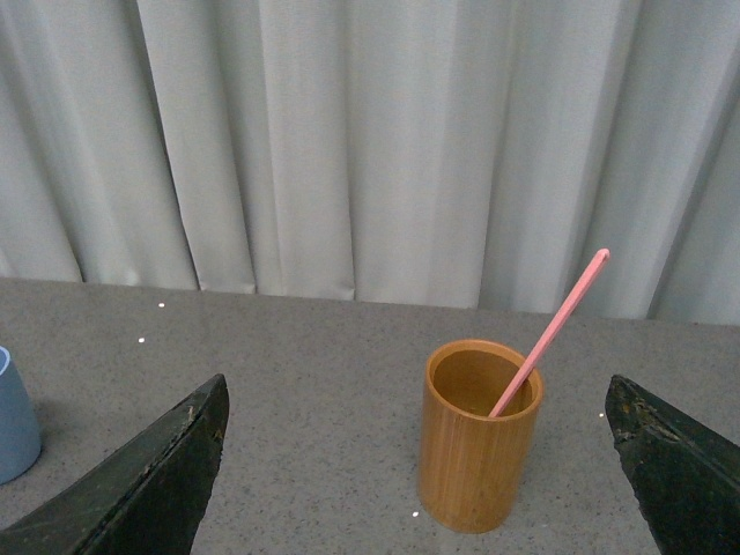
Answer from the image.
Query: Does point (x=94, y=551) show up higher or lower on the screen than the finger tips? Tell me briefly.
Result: In the image, point (x=94, y=551) appears lower than the finger tips.
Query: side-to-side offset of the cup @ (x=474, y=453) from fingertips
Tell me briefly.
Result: Probably 6.2 centimetres to the right.
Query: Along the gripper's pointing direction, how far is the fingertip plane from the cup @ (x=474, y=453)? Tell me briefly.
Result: It's 13.5 centimetres.
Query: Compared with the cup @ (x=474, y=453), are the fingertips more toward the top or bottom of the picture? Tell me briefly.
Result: The fingertips are closer to the top edge than the cup @ (x=474, y=453).
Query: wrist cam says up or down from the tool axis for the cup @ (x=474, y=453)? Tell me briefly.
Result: Camera frame says down.
